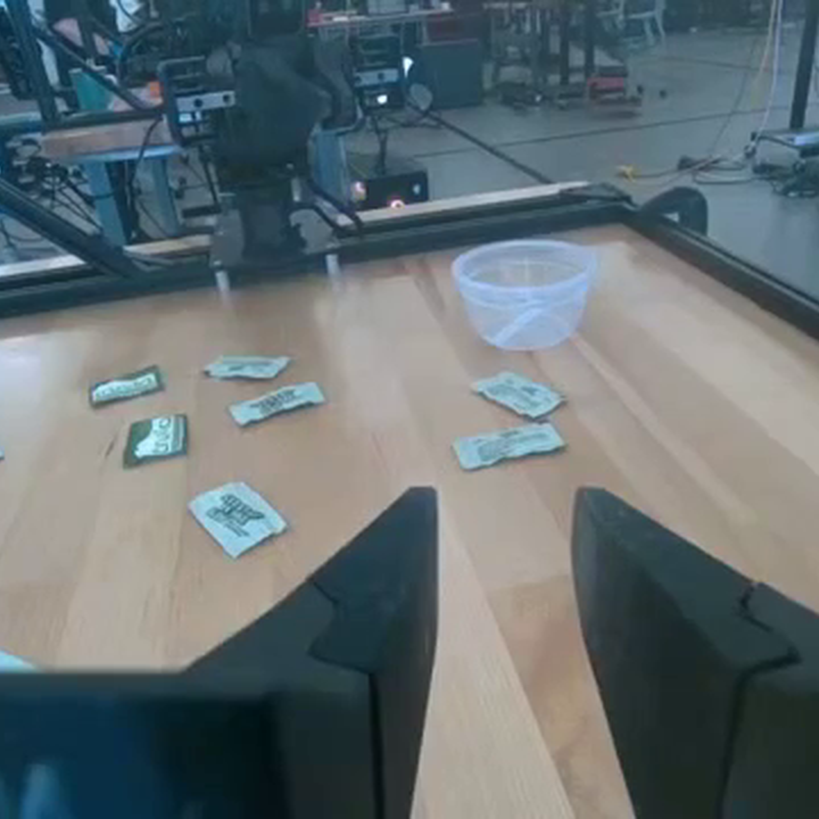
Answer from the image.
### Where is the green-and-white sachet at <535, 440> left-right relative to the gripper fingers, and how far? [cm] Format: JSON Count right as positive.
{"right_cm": 4.4}

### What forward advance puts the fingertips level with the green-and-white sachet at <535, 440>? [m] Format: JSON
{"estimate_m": 0.304}

